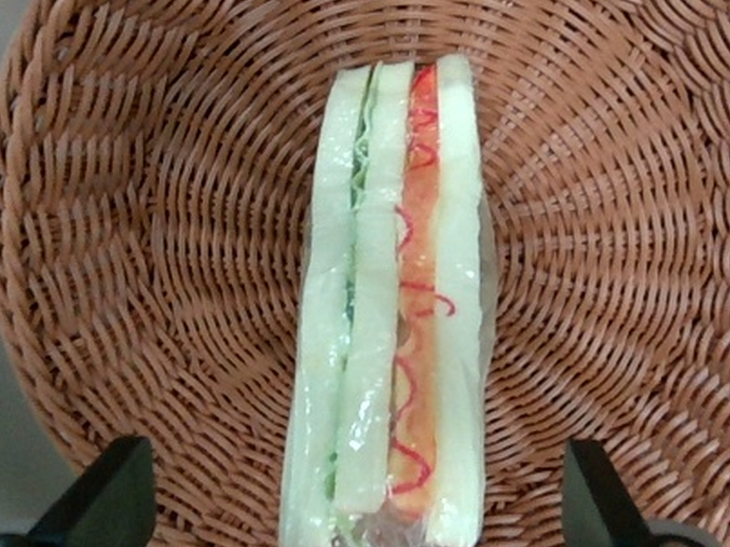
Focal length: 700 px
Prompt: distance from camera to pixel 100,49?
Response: ~232 millimetres

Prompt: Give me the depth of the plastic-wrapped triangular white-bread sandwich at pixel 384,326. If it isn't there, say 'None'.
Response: ~189 millimetres

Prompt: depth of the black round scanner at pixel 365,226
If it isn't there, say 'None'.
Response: None

